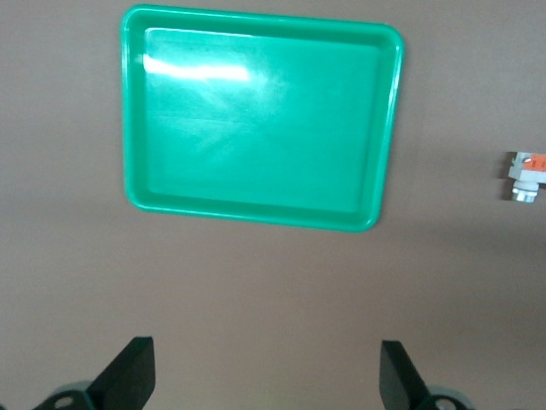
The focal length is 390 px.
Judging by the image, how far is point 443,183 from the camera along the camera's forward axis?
0.500 meters

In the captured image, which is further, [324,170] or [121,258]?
[121,258]

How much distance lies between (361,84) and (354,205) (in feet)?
0.513

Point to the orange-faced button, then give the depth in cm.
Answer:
(529, 171), 45.8 cm

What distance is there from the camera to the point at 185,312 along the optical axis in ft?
1.925

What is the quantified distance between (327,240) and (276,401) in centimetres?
28.9

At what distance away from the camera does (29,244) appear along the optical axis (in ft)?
1.914

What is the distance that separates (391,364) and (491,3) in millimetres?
480

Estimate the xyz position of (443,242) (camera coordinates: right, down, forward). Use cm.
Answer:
(23.6, 5.2, 52.1)

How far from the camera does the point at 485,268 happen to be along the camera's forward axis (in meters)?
0.524

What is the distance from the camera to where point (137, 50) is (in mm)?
489

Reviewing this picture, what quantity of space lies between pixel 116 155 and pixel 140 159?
37mm

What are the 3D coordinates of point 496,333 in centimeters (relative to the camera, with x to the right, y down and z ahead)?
(33.3, 19.0, 54.7)

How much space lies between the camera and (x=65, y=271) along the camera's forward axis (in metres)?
0.589

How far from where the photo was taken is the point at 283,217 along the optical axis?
1.686 feet

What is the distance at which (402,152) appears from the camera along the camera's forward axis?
19.52 inches

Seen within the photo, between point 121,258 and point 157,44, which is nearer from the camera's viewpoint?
point 157,44

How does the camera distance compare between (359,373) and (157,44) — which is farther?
(359,373)
